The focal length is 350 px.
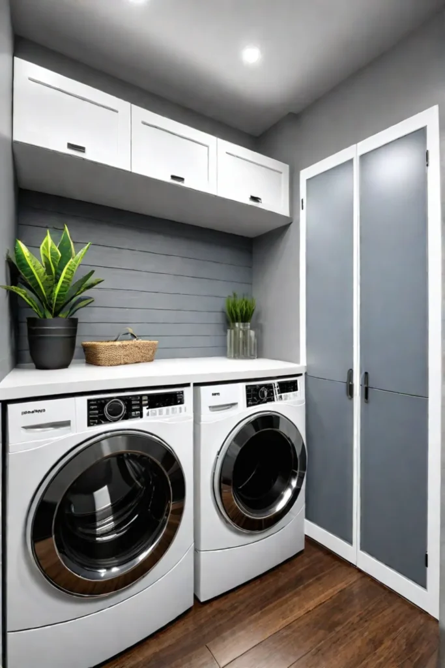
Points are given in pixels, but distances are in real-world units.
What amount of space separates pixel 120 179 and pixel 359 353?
60.8 inches

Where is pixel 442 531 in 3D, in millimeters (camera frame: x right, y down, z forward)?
(451, 403, 711)

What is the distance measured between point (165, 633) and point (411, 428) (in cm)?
139

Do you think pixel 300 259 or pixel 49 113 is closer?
pixel 49 113

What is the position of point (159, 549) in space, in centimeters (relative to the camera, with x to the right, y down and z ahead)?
(-26, 89, 143)

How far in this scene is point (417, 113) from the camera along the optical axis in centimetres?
162

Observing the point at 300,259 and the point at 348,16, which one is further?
the point at 300,259

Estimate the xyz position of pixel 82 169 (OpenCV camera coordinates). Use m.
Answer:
(-0.68, -0.79, 1.68)

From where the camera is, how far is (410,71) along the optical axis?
168 centimetres

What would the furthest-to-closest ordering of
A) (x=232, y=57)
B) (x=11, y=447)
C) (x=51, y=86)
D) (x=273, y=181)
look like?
(x=273, y=181), (x=232, y=57), (x=51, y=86), (x=11, y=447)

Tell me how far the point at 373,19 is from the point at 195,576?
8.95ft

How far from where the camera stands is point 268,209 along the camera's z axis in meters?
2.18

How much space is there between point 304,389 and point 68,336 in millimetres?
1340

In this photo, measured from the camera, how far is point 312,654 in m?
1.34

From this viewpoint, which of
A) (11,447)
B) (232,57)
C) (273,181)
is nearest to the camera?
(11,447)

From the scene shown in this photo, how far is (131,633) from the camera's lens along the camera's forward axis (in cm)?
136

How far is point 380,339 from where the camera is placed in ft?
5.77

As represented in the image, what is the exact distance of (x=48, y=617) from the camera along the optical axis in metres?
1.20

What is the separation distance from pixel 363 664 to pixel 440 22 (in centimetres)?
267

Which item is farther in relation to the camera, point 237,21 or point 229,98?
point 229,98

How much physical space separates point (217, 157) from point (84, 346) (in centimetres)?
131

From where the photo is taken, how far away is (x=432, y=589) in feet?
4.98

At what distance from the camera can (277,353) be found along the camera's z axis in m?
2.44
